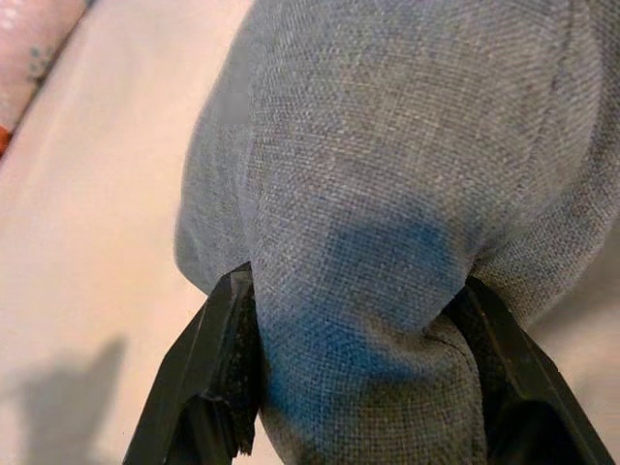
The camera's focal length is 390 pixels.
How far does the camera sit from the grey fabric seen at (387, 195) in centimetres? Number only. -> 6.2
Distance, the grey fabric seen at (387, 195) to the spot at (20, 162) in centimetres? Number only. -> 60.5
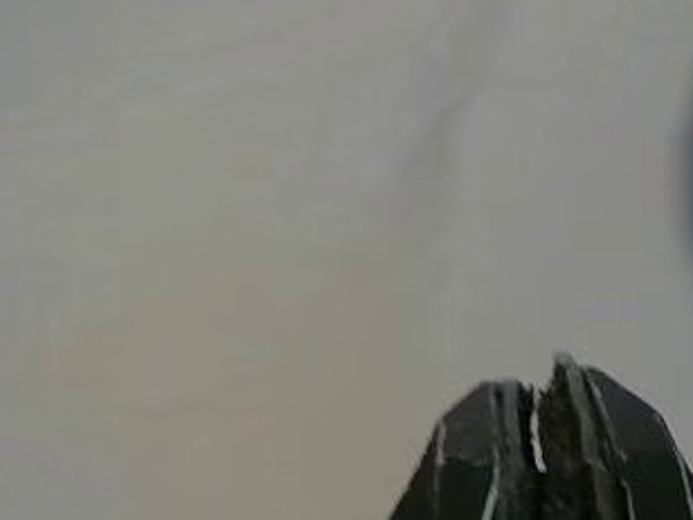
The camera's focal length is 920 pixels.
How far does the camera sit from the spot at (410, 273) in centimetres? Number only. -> 27.2
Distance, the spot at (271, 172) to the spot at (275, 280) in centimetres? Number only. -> 4.3
